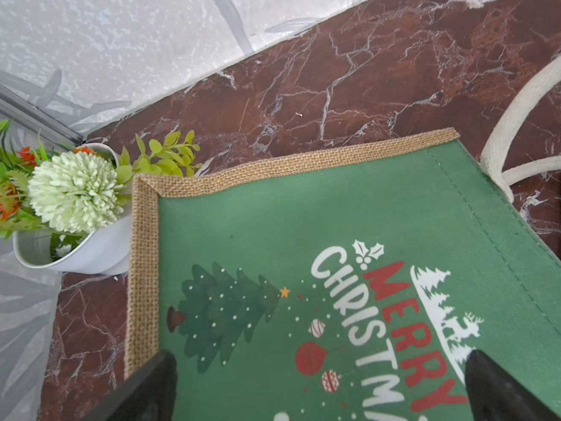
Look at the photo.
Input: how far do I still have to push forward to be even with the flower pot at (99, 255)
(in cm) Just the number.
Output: 17
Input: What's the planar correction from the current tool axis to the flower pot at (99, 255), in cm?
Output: left: 22 and down: 8
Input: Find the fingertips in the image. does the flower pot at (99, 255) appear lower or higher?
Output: higher
